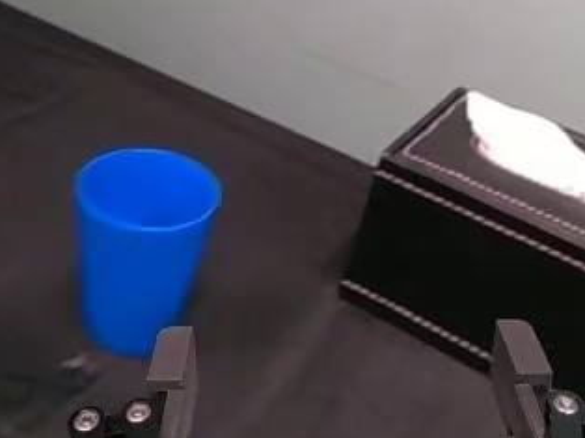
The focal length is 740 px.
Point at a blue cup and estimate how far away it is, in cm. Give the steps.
Pixel: (148, 204)
Edge pixels: (148, 150), (148, 355)
Span in the image = 355 - 150 = 205 px
Actual span ≈ 9.7 cm
Distance from the camera = focal length * actual span / span in the image = 740 * 9.7 / 205 = 35.0 cm
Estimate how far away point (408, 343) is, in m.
0.392
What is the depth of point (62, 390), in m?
0.321
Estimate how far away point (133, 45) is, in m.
0.974
